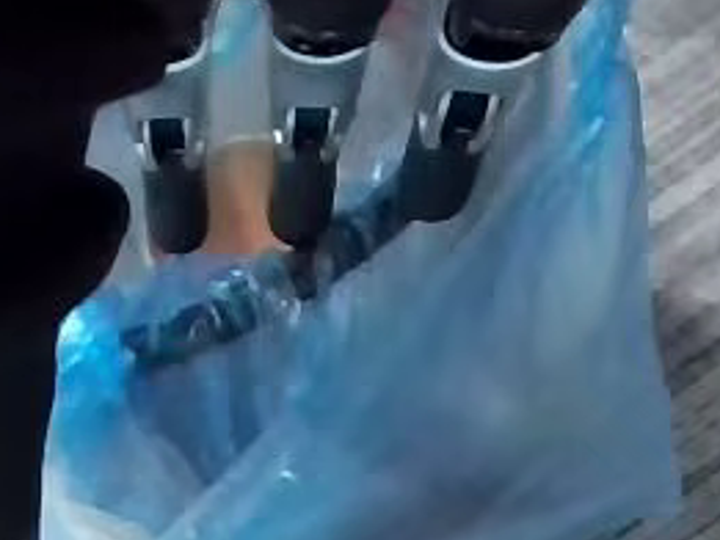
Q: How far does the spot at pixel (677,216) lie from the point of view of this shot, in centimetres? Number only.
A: 43.9
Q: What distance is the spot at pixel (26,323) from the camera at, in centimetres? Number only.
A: 7.9
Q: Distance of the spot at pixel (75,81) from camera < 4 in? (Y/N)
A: Y
